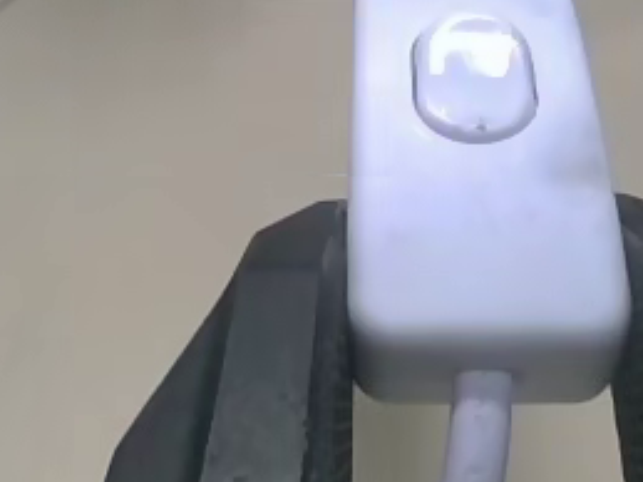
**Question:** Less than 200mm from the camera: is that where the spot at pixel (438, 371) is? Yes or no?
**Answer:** yes

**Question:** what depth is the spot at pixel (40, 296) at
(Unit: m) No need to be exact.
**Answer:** 0.20m

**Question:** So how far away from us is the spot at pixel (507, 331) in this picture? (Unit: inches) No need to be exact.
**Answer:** 3in

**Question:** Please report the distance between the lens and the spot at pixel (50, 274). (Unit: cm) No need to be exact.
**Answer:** 21cm

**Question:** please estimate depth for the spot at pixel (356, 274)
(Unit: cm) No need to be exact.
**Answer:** 8cm

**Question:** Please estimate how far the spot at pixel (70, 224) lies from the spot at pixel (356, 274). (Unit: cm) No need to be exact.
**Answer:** 14cm

